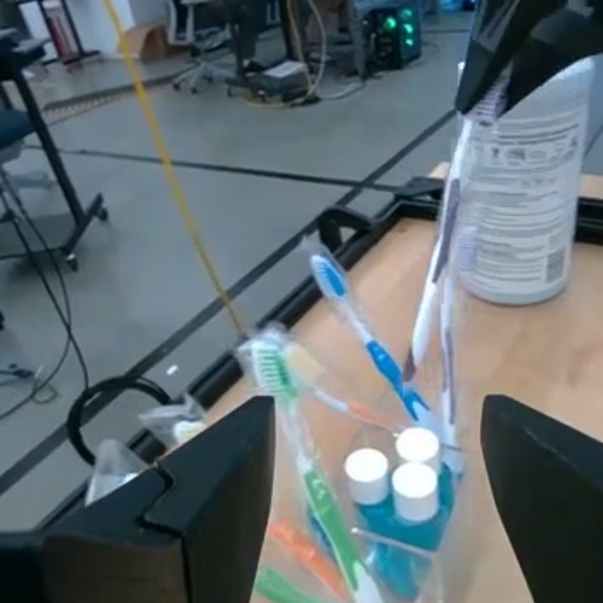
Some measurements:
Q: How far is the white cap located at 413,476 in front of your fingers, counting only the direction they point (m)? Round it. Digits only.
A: 0.14
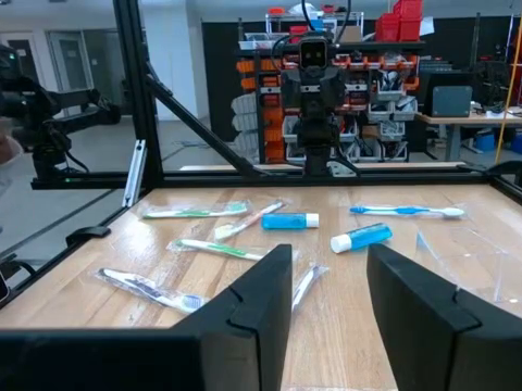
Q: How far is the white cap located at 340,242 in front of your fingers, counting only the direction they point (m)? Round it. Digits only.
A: 0.33
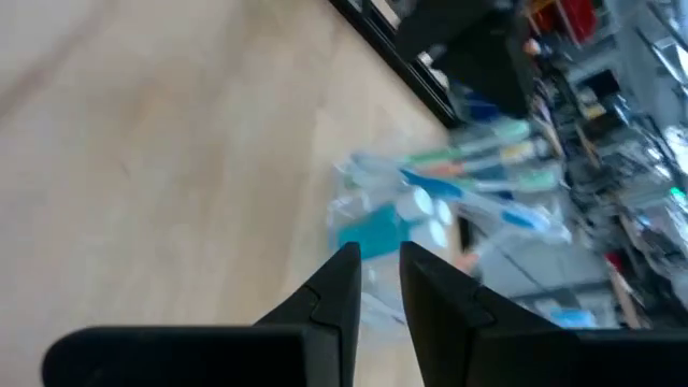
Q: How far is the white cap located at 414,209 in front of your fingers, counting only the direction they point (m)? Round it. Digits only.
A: 0.15
